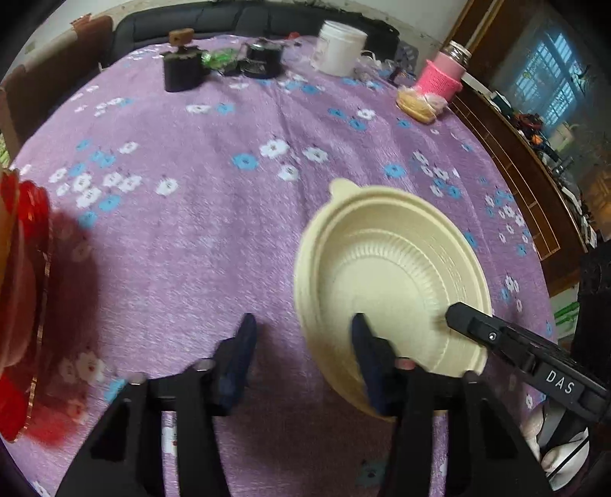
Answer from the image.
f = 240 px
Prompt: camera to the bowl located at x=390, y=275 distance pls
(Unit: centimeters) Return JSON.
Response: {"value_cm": 16.2}

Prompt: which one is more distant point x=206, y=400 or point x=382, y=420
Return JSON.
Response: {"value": "point x=382, y=420"}

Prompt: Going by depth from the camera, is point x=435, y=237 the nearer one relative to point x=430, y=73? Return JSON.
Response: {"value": true}

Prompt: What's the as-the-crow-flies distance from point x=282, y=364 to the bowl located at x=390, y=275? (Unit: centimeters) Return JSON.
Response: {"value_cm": 9.6}

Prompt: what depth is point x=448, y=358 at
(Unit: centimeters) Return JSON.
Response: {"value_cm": 13.0}

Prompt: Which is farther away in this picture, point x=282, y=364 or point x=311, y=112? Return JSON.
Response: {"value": "point x=311, y=112"}

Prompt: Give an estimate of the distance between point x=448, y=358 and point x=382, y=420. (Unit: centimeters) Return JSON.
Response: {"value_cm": 6.2}

